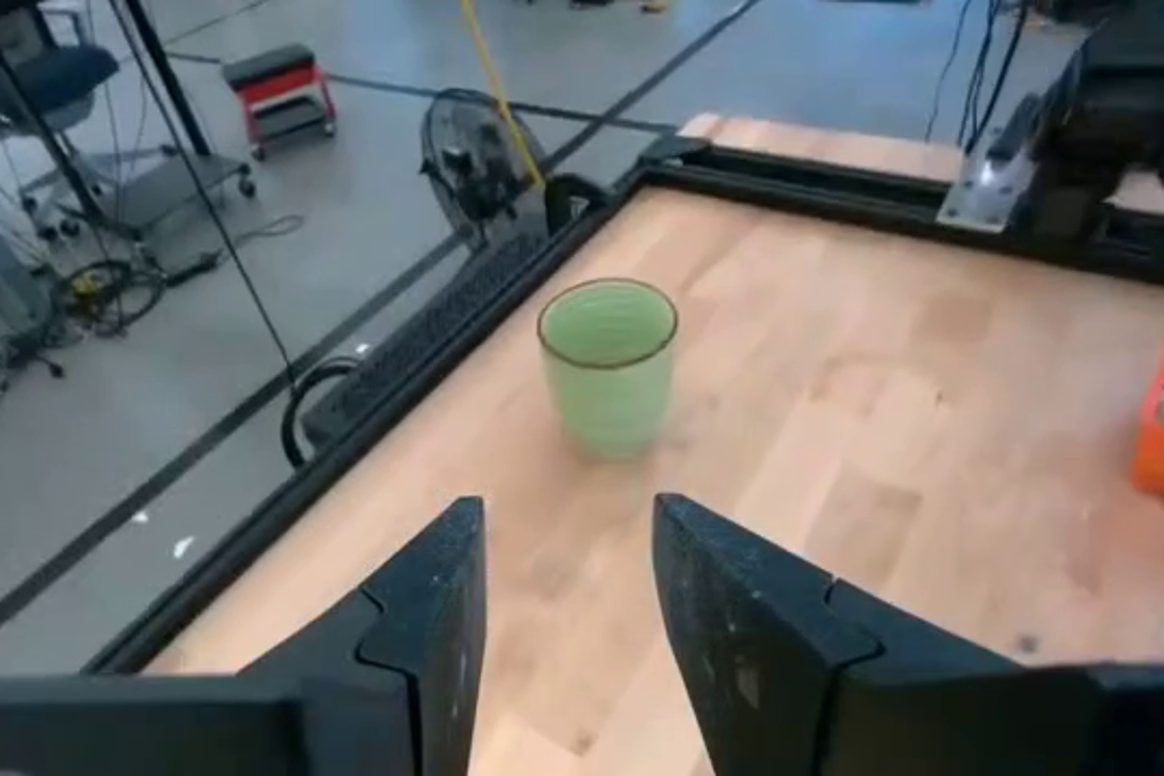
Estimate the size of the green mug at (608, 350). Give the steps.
Real span: about 12.1 cm
Endpoints: (608, 279), (608, 458)
Apparent span = 458 - 279 = 179 px
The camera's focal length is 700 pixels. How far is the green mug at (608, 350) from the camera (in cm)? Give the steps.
Depth = focal length * real span / apparent span = 700 * 12.1 / 179 = 47.3 cm
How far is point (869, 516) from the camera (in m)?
0.432
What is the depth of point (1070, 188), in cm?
53.5
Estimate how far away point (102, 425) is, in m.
1.976
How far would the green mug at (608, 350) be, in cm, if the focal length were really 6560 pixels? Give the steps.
Depth = focal length * real span / apparent span = 6560 * 12.1 / 179 = 443.4 cm
